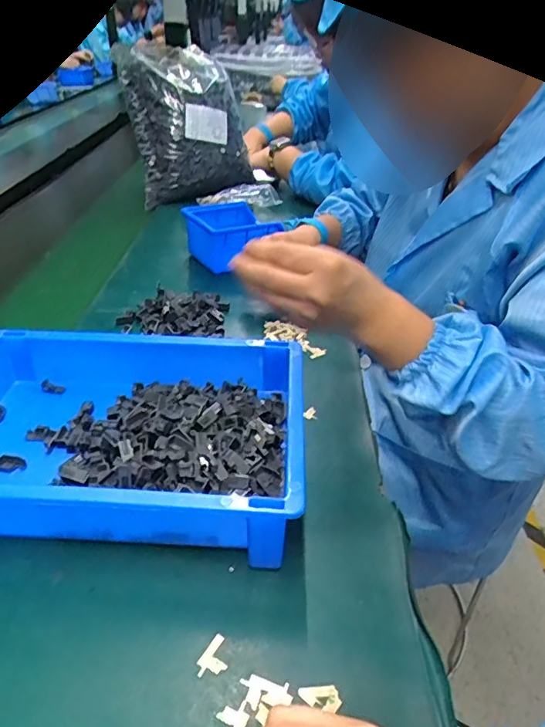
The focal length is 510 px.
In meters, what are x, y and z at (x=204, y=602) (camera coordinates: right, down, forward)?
(-0.047, 0.165, 0.352)

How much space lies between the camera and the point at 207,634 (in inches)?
13.09

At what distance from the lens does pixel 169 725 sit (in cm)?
29.0

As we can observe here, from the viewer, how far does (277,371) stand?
1.662ft

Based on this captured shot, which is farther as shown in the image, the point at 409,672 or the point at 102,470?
the point at 102,470

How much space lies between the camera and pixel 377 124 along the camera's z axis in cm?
63.9

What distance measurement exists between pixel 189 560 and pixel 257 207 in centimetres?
82.0

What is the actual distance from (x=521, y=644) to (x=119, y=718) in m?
1.032

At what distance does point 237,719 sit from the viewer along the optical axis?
0.964ft

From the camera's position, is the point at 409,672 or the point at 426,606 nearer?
the point at 409,672

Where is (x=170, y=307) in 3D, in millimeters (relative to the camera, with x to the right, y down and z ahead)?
(-126, -69, 628)

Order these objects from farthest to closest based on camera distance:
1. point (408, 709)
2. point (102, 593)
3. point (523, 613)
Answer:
1. point (523, 613)
2. point (102, 593)
3. point (408, 709)

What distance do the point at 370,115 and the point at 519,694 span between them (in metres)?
1.052

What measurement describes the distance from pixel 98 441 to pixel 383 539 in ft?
0.824

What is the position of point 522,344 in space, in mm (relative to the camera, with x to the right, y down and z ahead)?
(218, -16, 446)

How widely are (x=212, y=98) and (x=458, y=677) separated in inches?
48.43

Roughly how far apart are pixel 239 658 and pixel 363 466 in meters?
0.198

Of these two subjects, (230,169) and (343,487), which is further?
(230,169)

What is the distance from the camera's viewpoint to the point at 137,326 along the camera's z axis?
63.8cm

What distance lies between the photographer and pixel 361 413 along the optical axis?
1.747ft

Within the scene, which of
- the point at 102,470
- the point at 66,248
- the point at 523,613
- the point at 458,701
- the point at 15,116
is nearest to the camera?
the point at 102,470

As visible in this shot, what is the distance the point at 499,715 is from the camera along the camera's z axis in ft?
3.057

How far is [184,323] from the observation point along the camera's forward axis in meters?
0.618
